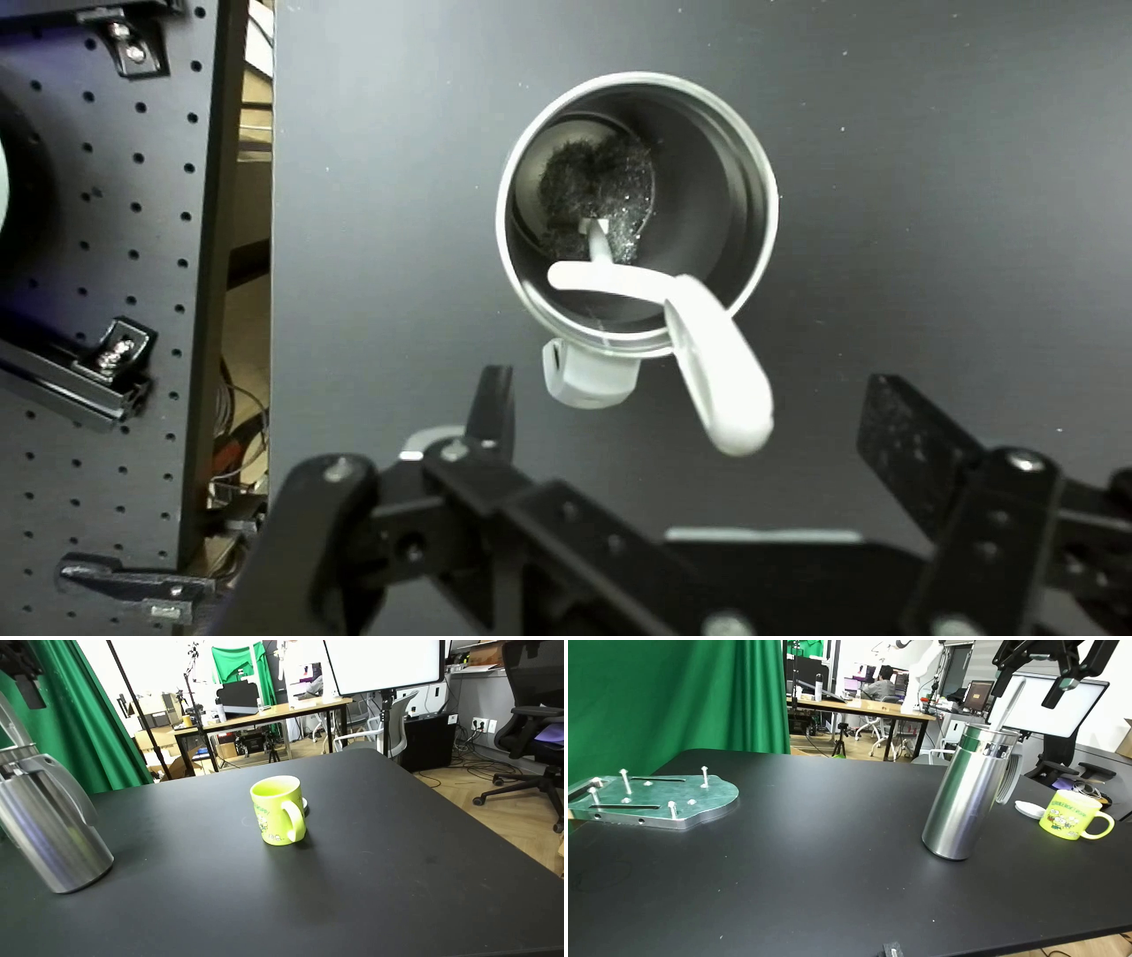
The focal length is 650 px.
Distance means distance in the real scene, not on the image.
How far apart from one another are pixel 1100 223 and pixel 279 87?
0.545 meters

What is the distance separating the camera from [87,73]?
0.385 metres

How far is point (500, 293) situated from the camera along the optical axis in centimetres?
43.1

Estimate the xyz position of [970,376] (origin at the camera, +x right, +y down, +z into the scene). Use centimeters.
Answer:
(28.8, 3.9, 46.6)

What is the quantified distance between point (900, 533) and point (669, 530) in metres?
0.178

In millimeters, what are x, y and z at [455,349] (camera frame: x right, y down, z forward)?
(-76, 18, 439)

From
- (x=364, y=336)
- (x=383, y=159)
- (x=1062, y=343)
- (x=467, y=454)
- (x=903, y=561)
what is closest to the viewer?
(x=903, y=561)

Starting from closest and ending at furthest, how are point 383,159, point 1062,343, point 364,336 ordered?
point 383,159 → point 364,336 → point 1062,343

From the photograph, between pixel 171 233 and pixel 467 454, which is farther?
pixel 171 233

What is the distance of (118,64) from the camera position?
0.377 m

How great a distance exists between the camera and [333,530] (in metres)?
0.093

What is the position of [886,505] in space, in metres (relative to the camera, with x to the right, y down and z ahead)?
(0.239, 0.140, 0.488)

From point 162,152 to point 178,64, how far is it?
0.053m

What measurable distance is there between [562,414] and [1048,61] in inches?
15.32

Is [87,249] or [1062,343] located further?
[1062,343]

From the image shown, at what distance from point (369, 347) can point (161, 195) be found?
156 mm

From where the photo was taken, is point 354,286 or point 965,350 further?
point 965,350

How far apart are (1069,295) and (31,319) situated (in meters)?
0.697

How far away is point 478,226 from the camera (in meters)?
0.420

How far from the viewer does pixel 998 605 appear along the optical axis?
0.239ft

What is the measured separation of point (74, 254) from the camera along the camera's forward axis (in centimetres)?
40.9

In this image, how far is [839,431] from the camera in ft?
1.545

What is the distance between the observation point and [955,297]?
0.451m
